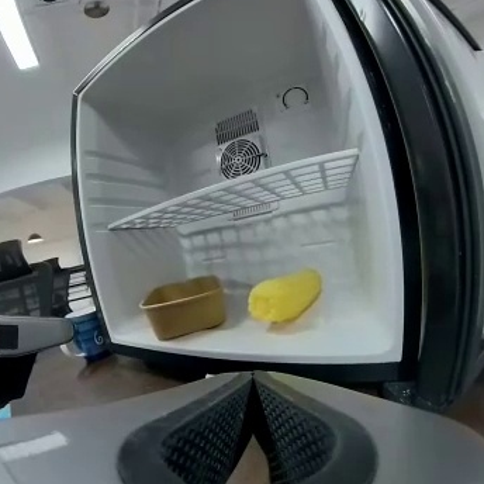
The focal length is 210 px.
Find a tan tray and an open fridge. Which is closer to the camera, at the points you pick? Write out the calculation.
Tan tray: at (186, 307), depth ≈ 25.2 cm
Open fridge: at (366, 154), depth ≈ 15.2 cm
Compare the depths: 15.2 < 25.2
Answer: open fridge
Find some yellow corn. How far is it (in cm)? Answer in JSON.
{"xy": [284, 294], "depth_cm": 22.8}
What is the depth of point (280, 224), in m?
0.383
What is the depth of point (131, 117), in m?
0.329
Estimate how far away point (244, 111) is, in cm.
36.7
